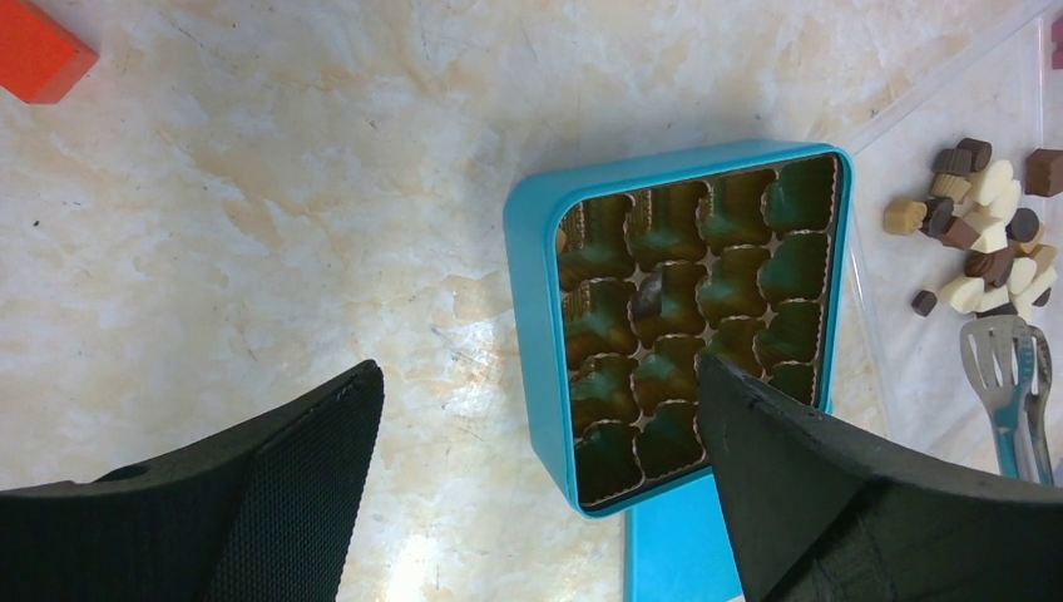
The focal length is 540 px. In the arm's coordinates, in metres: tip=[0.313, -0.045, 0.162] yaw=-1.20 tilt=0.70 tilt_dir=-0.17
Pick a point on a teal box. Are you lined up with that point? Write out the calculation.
Teal box: pixel (534, 314)
Spot straight below the gripper: (428, 265)
Gap right in the image ≈ 0.045 m
Gap up in the image ≈ -0.022 m
Image right, in the arm's axes = (cos(yaw), sin(yaw)) = (cos(-1.20), sin(-1.20)) = (0.362, -0.932)
Image up, in the arm's axes = (-sin(yaw), cos(yaw)) = (0.932, 0.362)
Move = gap right * image right + gap up * image up = 0.045 * (0.362, -0.932) + (-0.022) * (0.932, 0.362) = (-0.004, -0.050) m
Goal = tip + move = (0.313, -0.045) + (-0.004, -0.050) = (0.309, -0.095) m
Distance to move = sqrt((-0.004)^2 + (-0.050)^2) = 0.050 m
Lined up (within 0.02 m)? 0.050 >= 0.02, so no
